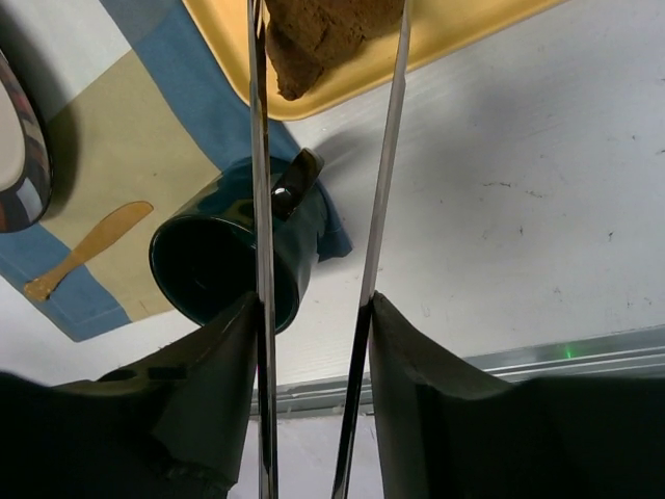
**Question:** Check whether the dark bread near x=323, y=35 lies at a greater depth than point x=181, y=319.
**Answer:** no

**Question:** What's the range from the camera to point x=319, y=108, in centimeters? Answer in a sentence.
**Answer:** The z-distance from the camera to point x=319, y=108 is 23 cm.

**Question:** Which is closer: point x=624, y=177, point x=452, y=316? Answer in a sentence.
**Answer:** Out of point x=624, y=177 and point x=452, y=316, closest to the camera is point x=624, y=177.

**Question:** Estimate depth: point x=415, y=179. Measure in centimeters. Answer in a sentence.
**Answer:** Along the camera's viewing axis, point x=415, y=179 is 25 cm out.

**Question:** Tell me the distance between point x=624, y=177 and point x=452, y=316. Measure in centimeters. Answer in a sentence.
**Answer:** As the crow flies, point x=624, y=177 to point x=452, y=316 is 15 cm.

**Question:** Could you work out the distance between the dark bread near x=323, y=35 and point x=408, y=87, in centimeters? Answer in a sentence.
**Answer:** The dark bread near x=323, y=35 and point x=408, y=87 are 5 cm apart.

